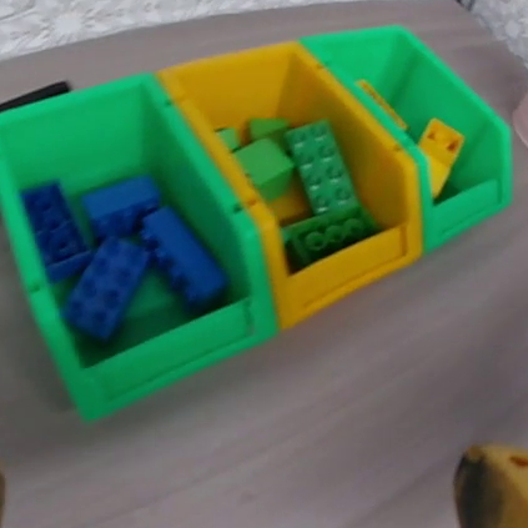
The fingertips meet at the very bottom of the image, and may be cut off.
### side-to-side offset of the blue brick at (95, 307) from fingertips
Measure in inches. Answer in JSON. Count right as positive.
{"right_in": -3}

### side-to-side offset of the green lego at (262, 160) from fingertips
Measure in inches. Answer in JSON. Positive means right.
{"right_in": 1}

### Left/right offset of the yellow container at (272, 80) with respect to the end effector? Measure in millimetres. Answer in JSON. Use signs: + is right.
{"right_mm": 41}

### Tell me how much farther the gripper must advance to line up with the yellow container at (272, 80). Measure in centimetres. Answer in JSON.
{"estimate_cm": 34}

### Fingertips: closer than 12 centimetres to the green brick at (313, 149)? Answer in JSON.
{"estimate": false}

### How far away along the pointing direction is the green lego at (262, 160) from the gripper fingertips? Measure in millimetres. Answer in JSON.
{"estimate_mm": 286}

